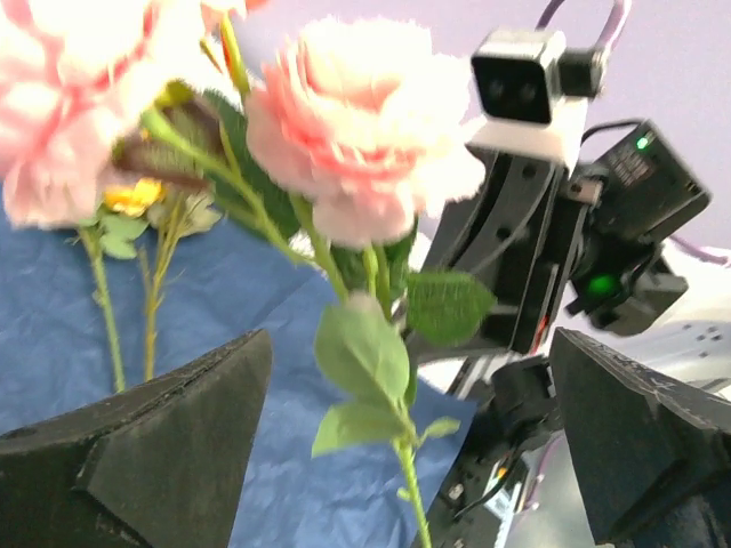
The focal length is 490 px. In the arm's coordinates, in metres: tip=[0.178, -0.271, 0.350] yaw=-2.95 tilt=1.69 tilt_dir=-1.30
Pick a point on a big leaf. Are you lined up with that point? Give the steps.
Big leaf: pixel (361, 351)
Going straight down, the gripper lands: below the picture
Offset right in the picture: about 0.000 m
Offset up in the picture: about 0.018 m
Picture right, in the arm's axes = (cos(yaw), sin(yaw)) = (cos(-2.95), sin(-2.95)) = (-0.982, -0.190)
Picture up, in the arm's axes = (-sin(yaw), cos(yaw)) = (0.190, -0.982)
Move = offset right * picture right + offset up * picture up = 0.000 * (-0.982, -0.190) + 0.018 * (0.190, -0.982) = (0.003, -0.018) m
New position = tip + move = (0.178, -0.271) + (0.003, -0.018) = (0.181, -0.289) m
Length of the move = sqrt(0.003^2 + (-0.018)^2) = 0.018 m
Lined up (within 0.02 m)? 0.018 < 0.02, so yes
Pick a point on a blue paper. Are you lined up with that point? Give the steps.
Blue paper: pixel (22, 362)
Going straight down, the gripper lands: below the picture
Offset right in the picture: about -0.148 m
Offset up in the picture: about 0.140 m
Picture right, in the arm's axes = (cos(yaw), sin(yaw)) = (cos(-2.95), sin(-2.95)) = (-0.982, -0.190)
Picture up, in the arm's axes = (-sin(yaw), cos(yaw)) = (0.190, -0.982)
Move = offset right * picture right + offset up * picture up = -0.148 * (-0.982, -0.190) + 0.140 * (0.190, -0.982) = (0.172, -0.109) m
New position = tip + move = (0.178, -0.271) + (0.172, -0.109) = (0.350, -0.380) m
Length of the move = sqrt(0.172^2 + (-0.109)^2) = 0.204 m
Lined up (within 0.02 m)? 0.204 >= 0.02, so no
